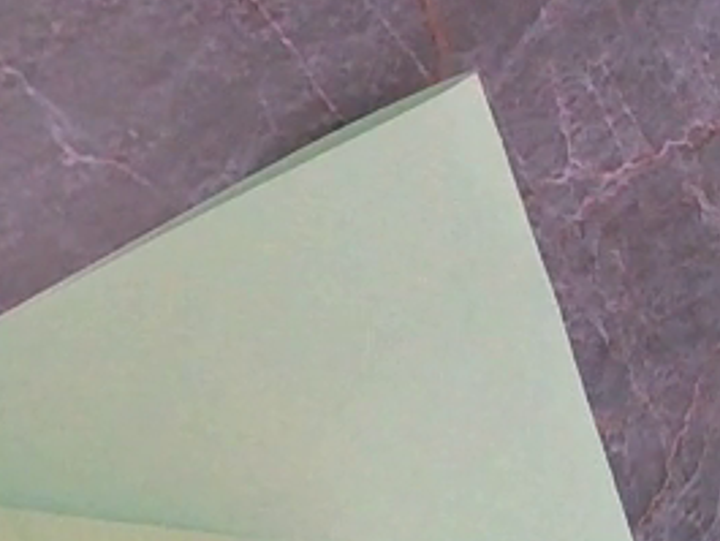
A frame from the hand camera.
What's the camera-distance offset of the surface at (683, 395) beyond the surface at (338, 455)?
I'd say 38 millimeters.
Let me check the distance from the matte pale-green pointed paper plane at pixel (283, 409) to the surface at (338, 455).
roughly 7 millimeters
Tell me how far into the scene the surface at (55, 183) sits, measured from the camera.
83 millimeters or so.
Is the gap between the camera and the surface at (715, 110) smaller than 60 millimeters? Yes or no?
No.
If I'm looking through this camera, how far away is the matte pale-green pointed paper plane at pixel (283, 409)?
94 millimeters.
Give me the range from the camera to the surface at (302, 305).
I'd say 96 millimeters.
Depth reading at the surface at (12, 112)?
It's about 81 millimeters away.
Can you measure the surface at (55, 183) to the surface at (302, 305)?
approx 25 millimeters
